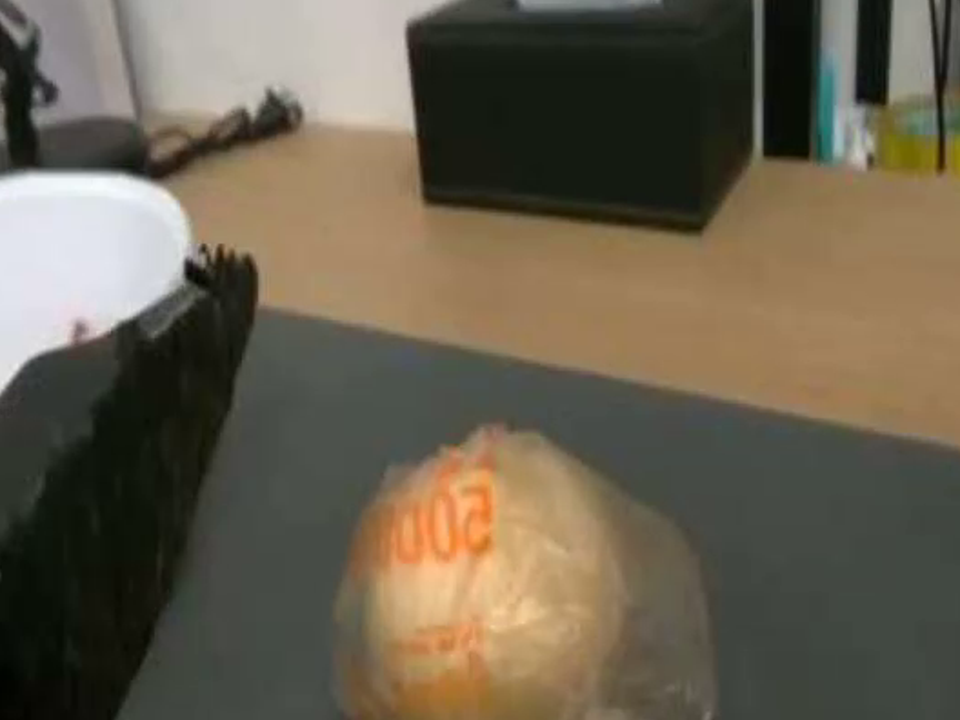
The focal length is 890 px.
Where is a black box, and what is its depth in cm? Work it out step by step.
Pixel: (550, 111)
Endpoints: (414, 110), (752, 104)
Apparent span = sqrt((752 - 414)**2 + (110 - 104)**2) = 338 px
Real span ~ 22.4 cm
Depth = focal length * real span / apparent span = 890 * 22.4 / 338 = 59.0 cm
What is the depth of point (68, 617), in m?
0.078
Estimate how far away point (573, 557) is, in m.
0.247
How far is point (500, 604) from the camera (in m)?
0.239
